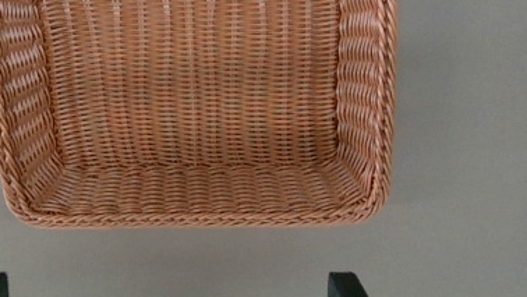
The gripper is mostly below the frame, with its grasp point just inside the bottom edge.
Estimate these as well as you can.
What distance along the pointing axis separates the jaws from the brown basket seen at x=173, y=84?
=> Around 35.3 cm forward.
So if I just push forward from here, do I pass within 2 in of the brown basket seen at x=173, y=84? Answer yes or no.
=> yes
